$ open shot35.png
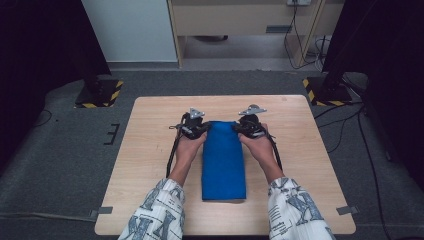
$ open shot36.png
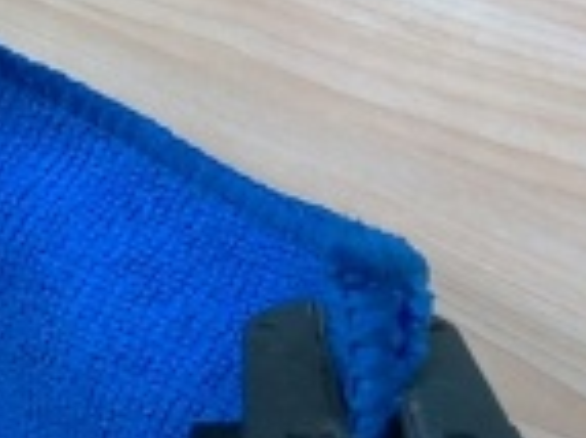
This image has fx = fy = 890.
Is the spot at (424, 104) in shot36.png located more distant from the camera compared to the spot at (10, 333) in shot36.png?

yes

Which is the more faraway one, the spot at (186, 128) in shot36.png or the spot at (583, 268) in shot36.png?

As for the spot at (186, 128) in shot36.png and the spot at (583, 268) in shot36.png, the farther away is the spot at (186, 128) in shot36.png.

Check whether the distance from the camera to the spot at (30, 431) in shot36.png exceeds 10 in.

no

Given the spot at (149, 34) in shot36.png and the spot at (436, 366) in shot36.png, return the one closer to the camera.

Depth-wise, of the spot at (149, 34) in shot36.png and the spot at (436, 366) in shot36.png, the nearer is the spot at (436, 366) in shot36.png.

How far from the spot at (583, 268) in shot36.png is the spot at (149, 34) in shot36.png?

Between the spot at (149, 34) in shot36.png and the spot at (583, 268) in shot36.png, the distance is 6.0 in.

